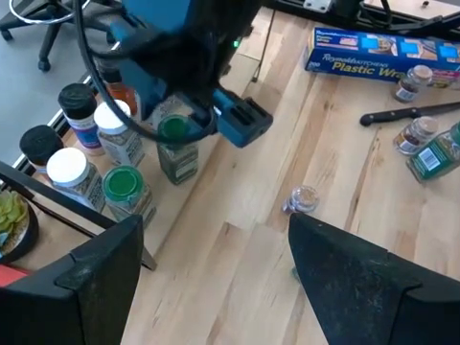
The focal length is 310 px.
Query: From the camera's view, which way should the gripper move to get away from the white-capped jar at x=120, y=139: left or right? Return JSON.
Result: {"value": "right"}
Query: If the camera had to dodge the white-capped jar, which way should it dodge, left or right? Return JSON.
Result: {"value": "right"}
